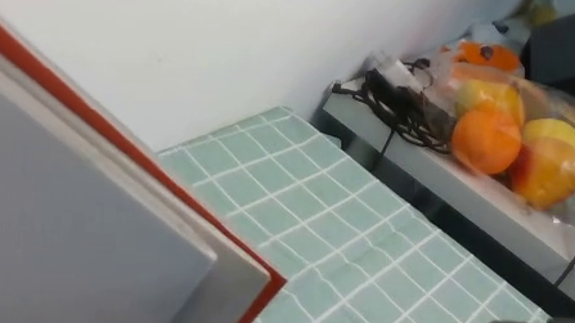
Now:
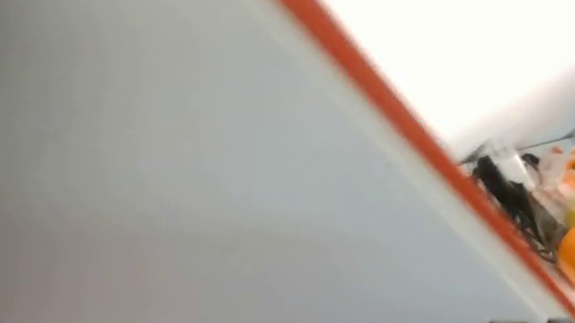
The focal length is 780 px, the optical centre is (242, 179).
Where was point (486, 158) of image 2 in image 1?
[374, 71]
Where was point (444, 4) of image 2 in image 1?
out of view
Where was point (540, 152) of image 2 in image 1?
[432, 54]
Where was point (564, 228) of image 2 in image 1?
[454, 120]
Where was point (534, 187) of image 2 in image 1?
[423, 87]
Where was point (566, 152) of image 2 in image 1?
[453, 49]
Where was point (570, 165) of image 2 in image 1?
[456, 60]
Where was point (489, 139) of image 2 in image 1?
[372, 52]
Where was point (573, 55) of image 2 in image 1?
out of view
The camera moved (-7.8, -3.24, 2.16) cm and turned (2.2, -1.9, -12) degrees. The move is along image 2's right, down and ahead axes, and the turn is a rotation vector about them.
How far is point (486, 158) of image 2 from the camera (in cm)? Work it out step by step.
Match in image 1: (374, 71)
Lens distortion: small
With the camera's turn undone = (374, 71) rotated by (-2.2, 1.9, 12) degrees = (417, 133)
Parallax in x = 417 - 486 = -69 px
Pixels from centre = 417 - 242 = 175 px
Depth = (focal length * move right - pixels from centre * move ahead) / parallax = (780 * (-7.8) - 175 * 2.16) / (-69) = (-6084 - 378) / (-69) = -6462 / (-69) = 93.7 cm
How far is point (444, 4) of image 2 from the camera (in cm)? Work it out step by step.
Match in image 1: out of view, so can't triangulate
Depth by eye ~ 58.5 cm
